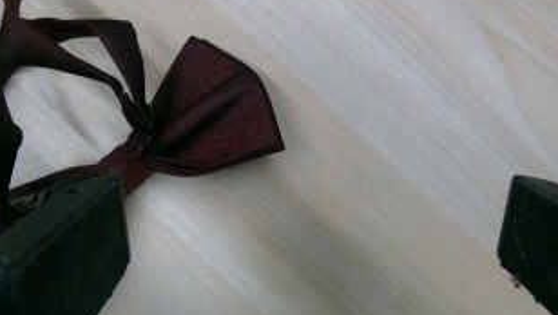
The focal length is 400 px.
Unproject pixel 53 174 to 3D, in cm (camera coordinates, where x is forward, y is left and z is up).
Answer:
(15.8, 9.1, -0.7)

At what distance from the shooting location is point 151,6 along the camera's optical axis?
167mm

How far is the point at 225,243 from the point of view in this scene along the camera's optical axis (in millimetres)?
159

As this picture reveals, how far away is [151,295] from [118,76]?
9.2 centimetres

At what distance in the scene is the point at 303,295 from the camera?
15.7cm

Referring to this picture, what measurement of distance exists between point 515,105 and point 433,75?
3.6cm

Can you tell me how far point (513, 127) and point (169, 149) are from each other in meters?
0.14

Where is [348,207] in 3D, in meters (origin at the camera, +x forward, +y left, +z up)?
(0.160, -0.028, -0.020)

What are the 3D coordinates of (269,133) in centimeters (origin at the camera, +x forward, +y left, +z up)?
(14.2, 0.4, 0.9)

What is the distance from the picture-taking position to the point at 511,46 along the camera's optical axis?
0.16 meters

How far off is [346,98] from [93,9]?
0.11 metres

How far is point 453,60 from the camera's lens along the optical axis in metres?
0.16

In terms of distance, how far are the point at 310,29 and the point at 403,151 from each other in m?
0.06

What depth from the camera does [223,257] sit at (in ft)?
0.52

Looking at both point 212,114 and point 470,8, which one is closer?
point 212,114

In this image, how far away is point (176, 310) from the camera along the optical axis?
0.514ft

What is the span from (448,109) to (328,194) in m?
0.06

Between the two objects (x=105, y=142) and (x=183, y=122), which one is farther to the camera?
(x=105, y=142)

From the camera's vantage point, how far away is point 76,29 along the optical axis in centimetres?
15.0

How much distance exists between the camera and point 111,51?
0.434 ft
